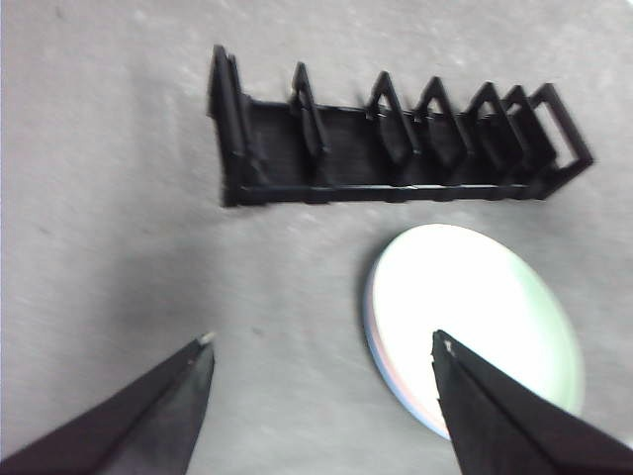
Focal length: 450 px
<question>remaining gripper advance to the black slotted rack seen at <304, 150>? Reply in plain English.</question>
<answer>In the gripper's forward direction, the gap from the tips to the black slotted rack seen at <304, 150> measures 0.358 metres.</answer>
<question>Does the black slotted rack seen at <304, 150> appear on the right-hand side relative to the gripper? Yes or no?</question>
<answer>No</answer>
